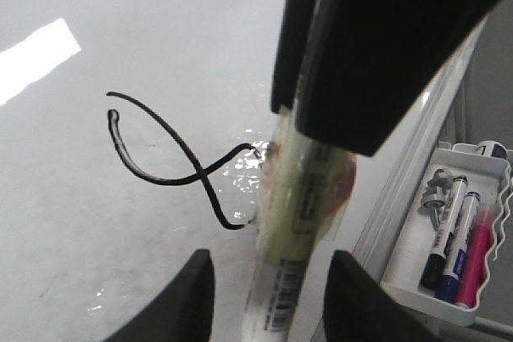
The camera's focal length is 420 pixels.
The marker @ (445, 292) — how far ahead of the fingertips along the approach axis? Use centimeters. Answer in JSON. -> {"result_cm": 21.6}
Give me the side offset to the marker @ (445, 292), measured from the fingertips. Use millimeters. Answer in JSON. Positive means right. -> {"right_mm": 162}
